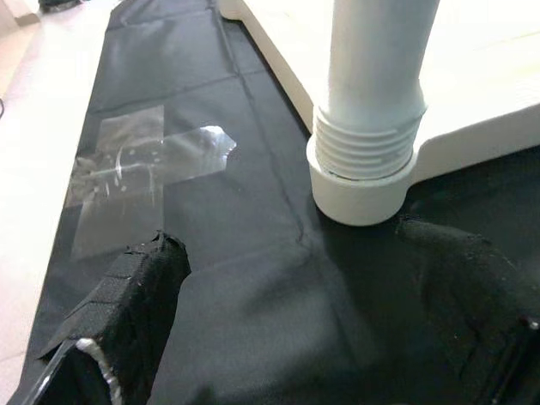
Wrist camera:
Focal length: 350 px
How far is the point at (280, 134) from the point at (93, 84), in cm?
22.5 centimetres
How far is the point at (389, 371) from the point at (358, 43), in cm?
12.3 centimetres
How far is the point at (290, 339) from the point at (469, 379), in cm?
9.0 centimetres
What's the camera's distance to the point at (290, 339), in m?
0.152 metres
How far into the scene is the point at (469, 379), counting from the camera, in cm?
7.1 centimetres
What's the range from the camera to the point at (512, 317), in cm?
5.9 centimetres
